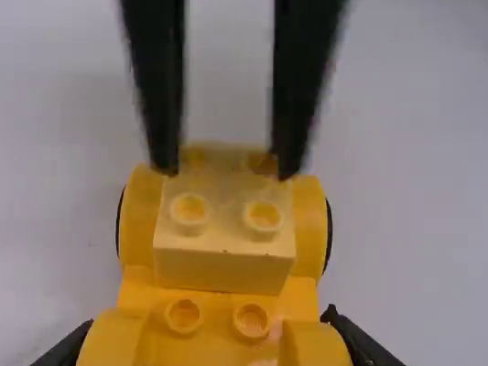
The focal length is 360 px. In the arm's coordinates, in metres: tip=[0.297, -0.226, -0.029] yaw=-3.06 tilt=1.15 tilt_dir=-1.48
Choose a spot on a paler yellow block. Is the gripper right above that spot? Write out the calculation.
Paler yellow block: at (225, 271)
Going straight down, the gripper lands at: (213, 337)
Offset right in the picture ~ 0.003 m
Offset up in the picture ~ 0.009 m
Picture right, in the arm's axes = (cos(yaw), sin(yaw)) = (cos(-3.06), sin(-3.06)) = (-0.997, -0.082)
Picture up, in the arm's axes = (-sin(yaw), cos(yaw)) = (0.082, -0.997)
Move = offset right * picture right + offset up * picture up = 0.003 * (-0.997, -0.082) + 0.009 * (0.082, -0.997) = (-0.002, -0.009) m
New position = tip + move = (0.297, -0.226) + (-0.002, -0.009) = (0.295, -0.235) m
Length of the move = sqrt((-0.002)**2 + (-0.009)**2) = 0.009 m
Lined up (within 0.02 m)? 0.009 < 0.02, so yes
